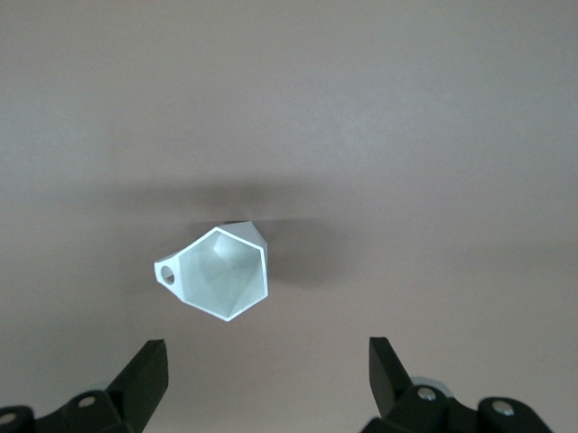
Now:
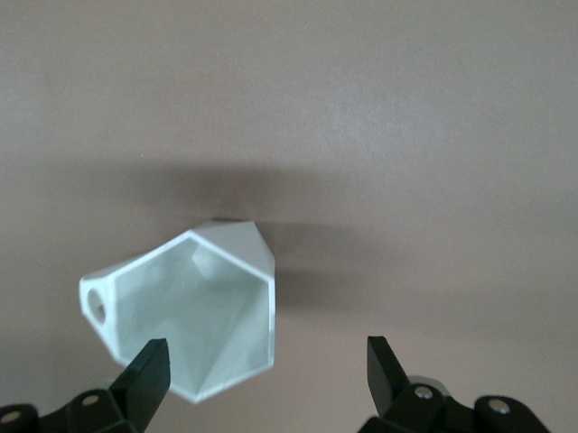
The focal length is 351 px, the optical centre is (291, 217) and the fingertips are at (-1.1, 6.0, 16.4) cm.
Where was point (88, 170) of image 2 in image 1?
[140, 195]
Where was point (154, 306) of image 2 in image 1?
[198, 276]
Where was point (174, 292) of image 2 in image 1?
[207, 268]
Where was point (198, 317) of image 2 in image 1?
[222, 282]
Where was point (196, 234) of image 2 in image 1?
[220, 229]
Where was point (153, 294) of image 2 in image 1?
[196, 269]
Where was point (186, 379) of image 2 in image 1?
[220, 310]
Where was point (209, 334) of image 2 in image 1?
[230, 291]
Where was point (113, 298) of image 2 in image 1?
[178, 269]
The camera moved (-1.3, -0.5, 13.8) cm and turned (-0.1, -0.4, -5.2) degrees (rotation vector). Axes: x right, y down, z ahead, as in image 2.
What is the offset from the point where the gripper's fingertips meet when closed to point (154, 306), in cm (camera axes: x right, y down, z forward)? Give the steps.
Match in image 1: (198, 276)
Lens distortion: small
Without the rotation = (198, 276) rotated by (0.1, 0.4, 5.2) degrees = (196, 267)
Disparity in x = 196 - 154 = 42 px
Pixels from centre = 196 - 291 = -95 px
Depth = (focal length · move right - pixels from centre · move ahead) / disparity = (351 · (-1.3) - (-95) · 13.8) / 42 = (-456.3 - (-1311)) / 42 = 854.7 / 42 = 20.4 cm
Right of the camera = (x - centre x) · depth / focal length = (154 - 291) · 20.4 / 351 = -8.0 cm
Down from the camera = (y - centre y) · depth / focal length = (306 - 217) · 20.4 / 351 = 5.2 cm
From the fingertips = (right, down, depth) - fingertips = (-8.0, 5.2, 20.4) - (-1.1, 6.0, 16.4) = (-6.9, -0.8, 4.0) cm
If I closed now, would that point be between the fingertips? no
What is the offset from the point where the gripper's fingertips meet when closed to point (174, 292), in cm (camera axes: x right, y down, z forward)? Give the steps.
Match in image 1: (207, 268)
Lens distortion: small
Without the rotation = (207, 268) rotated by (0.1, 0.4, 5.2) degrees = (205, 260)
Disparity in y = 260 - 292 = -32 px
Pixels from centre = 260 - 217 = 43 px
Depth = (focal length · move down - pixels from centre · move ahead) / disparity = (351 · (-0.5) - 43 · 13.8) / (-32) = (-175.5 - 593.4) / (-32) = -768.9 / (-32) = 24.0 cm
Right of the camera = (x - centre x) · depth / focal length = (174 - 291) · 24.0 / 351 = -8.0 cm
Down from the camera = (y - centre y) · depth / focal length = (292 - 217) · 24.0 / 351 = 5.1 cm
From the fingertips = (right, down, depth) - fingertips = (-8.0, 5.1, 24.0) - (-1.1, 6.0, 16.4) = (-6.9, -0.9, 7.6) cm
If I closed now, would that point be between the fingertips? no
